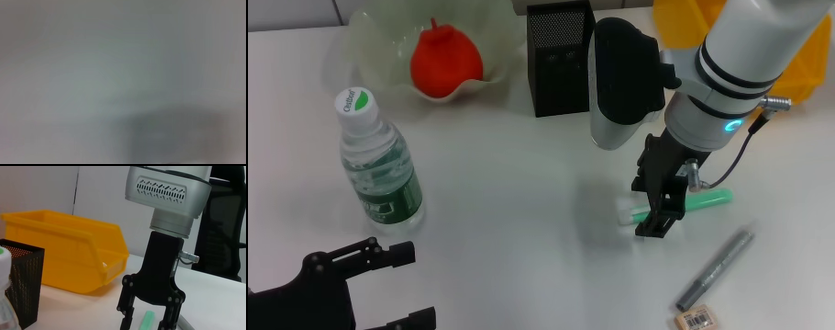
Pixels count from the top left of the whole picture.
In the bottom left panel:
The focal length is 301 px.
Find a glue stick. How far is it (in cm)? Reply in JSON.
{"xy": [143, 329], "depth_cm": 45.2}
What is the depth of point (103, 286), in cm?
62.3
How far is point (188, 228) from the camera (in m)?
0.39
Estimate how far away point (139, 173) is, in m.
0.38
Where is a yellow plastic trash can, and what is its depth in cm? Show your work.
Location: (69, 250)
Opposite edges: (11, 240), (126, 265)
Apparent span = √((126 - 11)² + (265 - 240)²) = 118 px
Physical span ≈ 22.7 cm
Distance = focal length × physical span / apparent span = 301 × 22.7 / 118 = 57.9 cm
